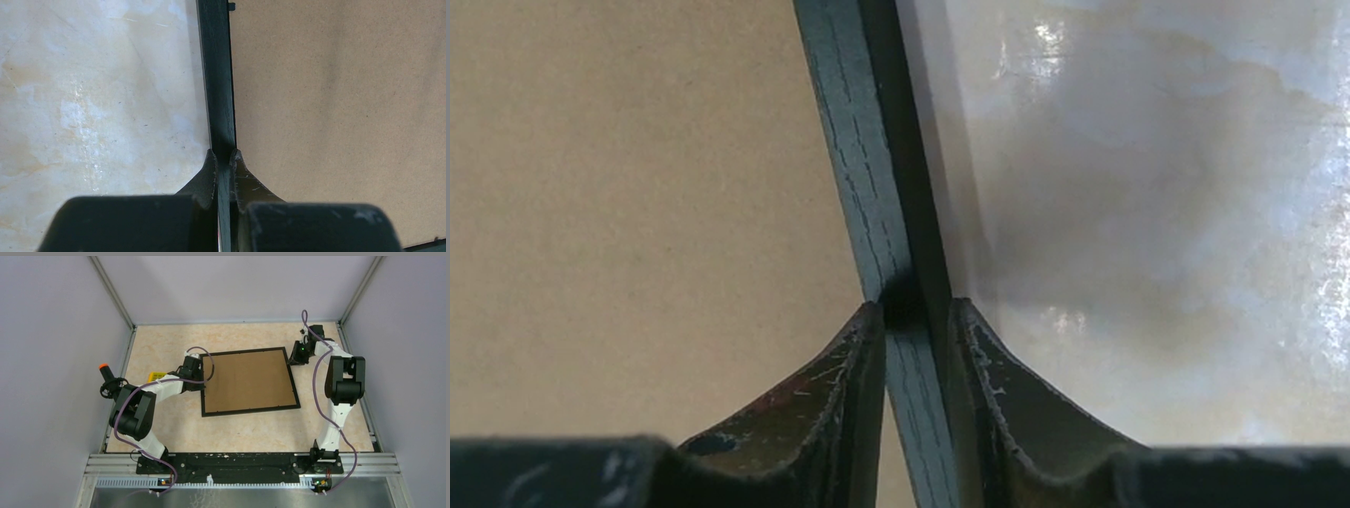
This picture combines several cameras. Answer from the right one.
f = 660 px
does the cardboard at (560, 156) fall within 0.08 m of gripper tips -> Nope
